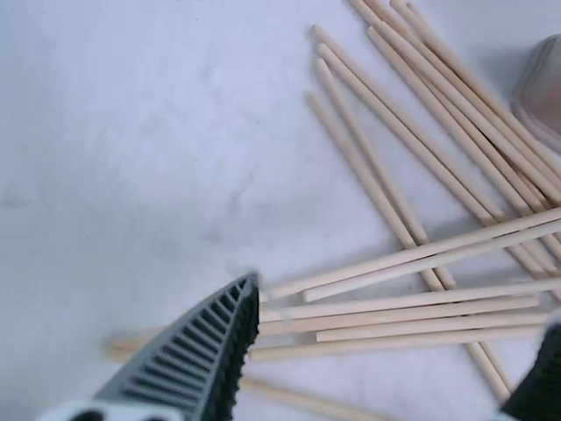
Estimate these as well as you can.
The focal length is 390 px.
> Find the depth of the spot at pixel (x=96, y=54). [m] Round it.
0.19 m
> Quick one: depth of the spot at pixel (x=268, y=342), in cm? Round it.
17 cm
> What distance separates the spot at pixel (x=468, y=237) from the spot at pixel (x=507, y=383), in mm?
69 mm
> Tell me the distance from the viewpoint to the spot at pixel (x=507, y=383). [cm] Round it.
18 cm
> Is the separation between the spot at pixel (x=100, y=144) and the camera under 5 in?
No
